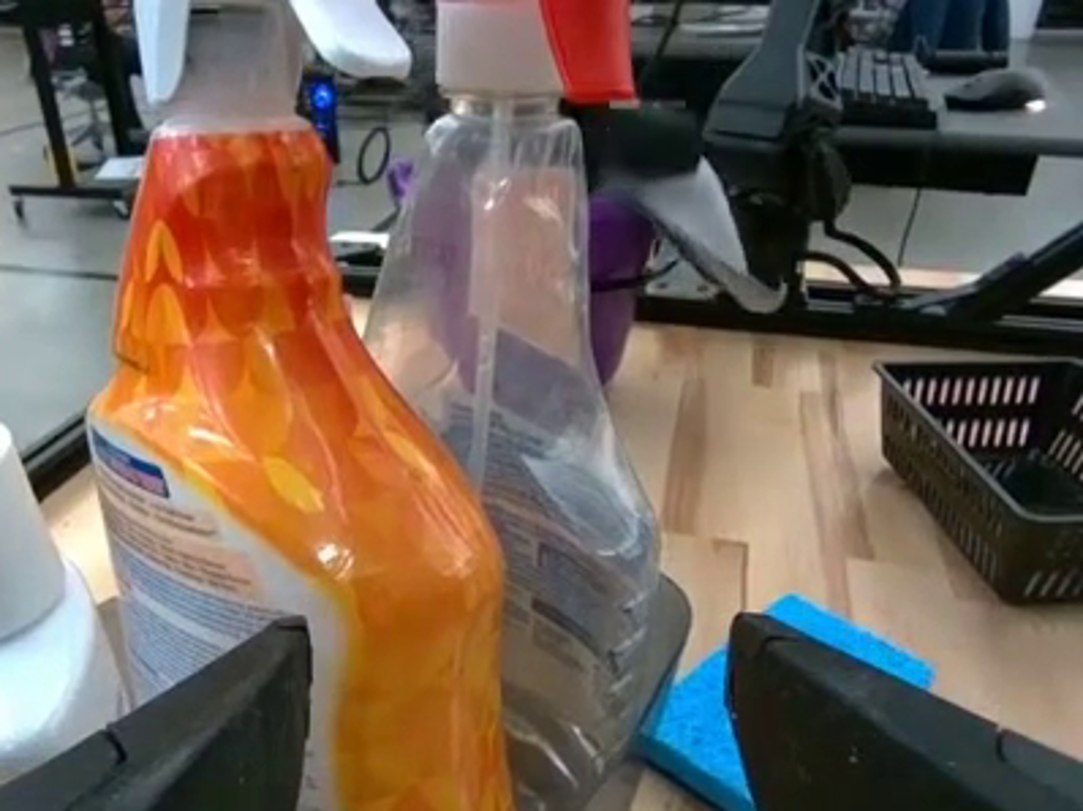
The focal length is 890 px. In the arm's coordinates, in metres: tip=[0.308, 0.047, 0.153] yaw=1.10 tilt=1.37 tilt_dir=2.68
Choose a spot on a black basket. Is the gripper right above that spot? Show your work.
Black basket: pixel (1073, 518)
Going straight down, the gripper lands: below the image
Gap right in the image ≈ 0.236 m
Gap up in the image ≈ 0.210 m
Image right, in the arm's axes = (cos(yaw), sin(yaw)) = (cos(1.10), sin(1.10)) = (0.454, 0.891)
Image up, in the arm's axes = (-sin(yaw), cos(yaw)) = (-0.891, 0.454)
Move = gap right × image right + gap up × image up = 0.236 × (0.454, 0.891) + 0.210 × (-0.891, 0.454) = (-0.080, 0.306) m
Goal = tip + move = (0.308, 0.047) + (-0.080, 0.306) = (0.228, 0.353) m
Distance to move = √((-0.080)² + 0.306²) = 0.316 m
Lined up (within 0.02 m)? 0.316 ≥ 0.02, so no
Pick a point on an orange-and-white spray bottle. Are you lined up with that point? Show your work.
Orange-and-white spray bottle: pixel (292, 507)
Going straight down, the gripper lands: below the image
Gap right in the image ≈ -0.042 m
Gap up in the image ≈ 0.072 m
Image right, in the arm's axes = (cos(yaw), sin(yaw)) = (cos(1.10), sin(1.10)) = (0.454, 0.891)
Image up, in the arm's axes = (-sin(yaw), cos(yaw)) = (-0.891, 0.454)
Move = gap right × image right + gap up × image up = -0.042 × (0.454, 0.891) + 0.072 × (-0.891, 0.454) = (-0.083, -0.005) m
Goal = tip + move = (0.308, 0.047) + (-0.083, -0.005) = (0.225, 0.042) m
Distance to move = √((-0.083)² + (-0.005)²) = 0.083 m
Lined up (within 0.02 m)? 0.083 ≥ 0.02, so no
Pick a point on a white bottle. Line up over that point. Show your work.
White bottle: pixel (9, 689)
Going straight down, the gripper lands: below the image
Gap right in the image ≈ -0.077 m
Gap up in the image ≈ 0.017 m
Image right, in the arm's axes = (cos(yaw), sin(yaw)) = (cos(1.10), sin(1.10)) = (0.454, 0.891)
Image up, in the arm's axes = (-sin(yaw), cos(yaw)) = (-0.891, 0.454)
Move = gap right × image right + gap up × image up = -0.077 × (0.454, 0.891) + 0.017 × (-0.891, 0.454) = (-0.050, -0.061) m
Goal = tip + move = (0.308, 0.047) + (-0.050, -0.061) = (0.258, -0.014) m
Distance to move = √((-0.050)² + (-0.061)²) = 0.079 m
Lined up before the move (within 0.02 m)? 0.079 ≥ 0.02, so no
